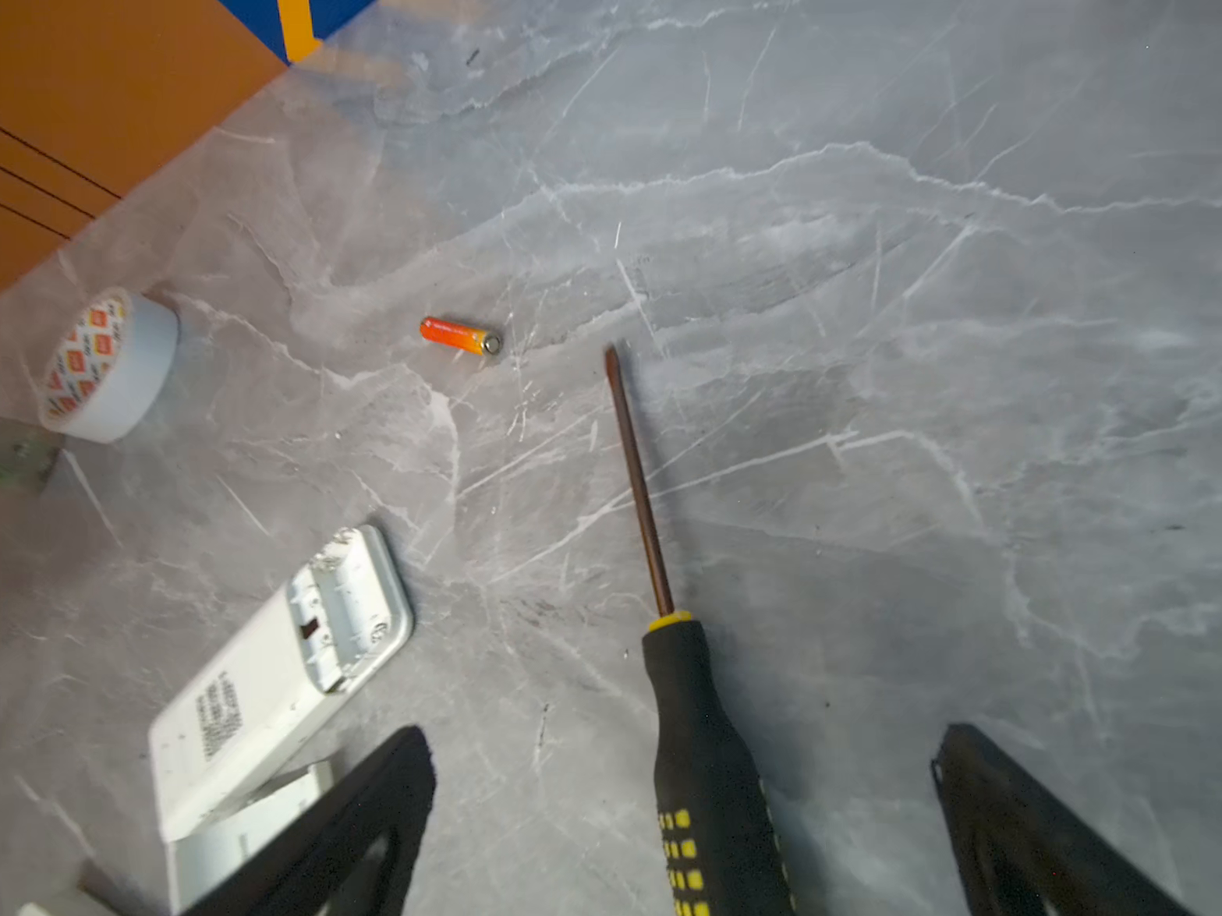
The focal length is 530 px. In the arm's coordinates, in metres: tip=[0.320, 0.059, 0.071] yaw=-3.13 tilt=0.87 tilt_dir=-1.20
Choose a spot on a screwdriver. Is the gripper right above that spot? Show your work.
Screwdriver: pixel (728, 878)
Spot straight below the gripper: (761, 712)
Error right in the image ≈ -0.001 m
Error up in the image ≈ -0.029 m
Image right, in the arm's axes = (cos(yaw), sin(yaw)) = (cos(-3.13), sin(-3.13)) = (-1.000, -0.012)
Image up, in the arm's axes = (-sin(yaw), cos(yaw)) = (0.012, -1.000)
Move = error right × image right + error up × image up = -0.001 × (-1.000, -0.012) + (-0.029) × (0.012, -1.000) = (0.001, 0.029) m
Goal = tip + move = (0.320, 0.059) + (0.001, 0.029) = (0.321, 0.088) m
Length of the move = √(0.001² + 0.029²) = 0.029 m
Lined up (within 0.02 m)? 0.029 ≥ 0.02, so no
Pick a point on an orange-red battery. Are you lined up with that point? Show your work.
Orange-red battery: pixel (437, 329)
Spot straight below the gripper: (761, 712)
Error right in the image ≈ -0.136 m
Error up in the image ≈ 0.142 m
Image right, in the arm's axes = (cos(yaw), sin(yaw)) = (cos(-3.13), sin(-3.13)) = (-1.000, -0.012)
Image up, in the arm's axes = (-sin(yaw), cos(yaw)) = (0.012, -1.000)
Move = error right × image right + error up × image up = -0.136 × (-1.000, -0.012) + 0.142 × (0.012, -1.000) = (0.138, -0.140) m
Goal = tip + move = (0.320, 0.059) + (0.138, -0.140) = (0.458, -0.081) m
Length of the move = √(0.138² + (-0.140)²) = 0.197 m
Lined up (within 0.02 m)? 0.197 ≥ 0.02, so no
